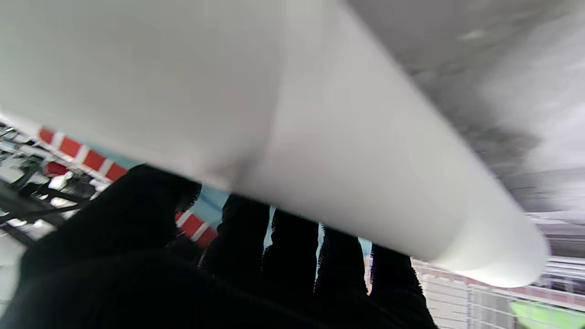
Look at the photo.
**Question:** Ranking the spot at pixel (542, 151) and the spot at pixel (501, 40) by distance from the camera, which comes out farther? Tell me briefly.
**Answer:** The spot at pixel (542, 151) is the farther one.

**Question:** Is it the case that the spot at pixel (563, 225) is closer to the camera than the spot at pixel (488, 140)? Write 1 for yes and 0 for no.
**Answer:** 0

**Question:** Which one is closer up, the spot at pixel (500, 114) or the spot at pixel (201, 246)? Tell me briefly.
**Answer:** I'd say the spot at pixel (500, 114).

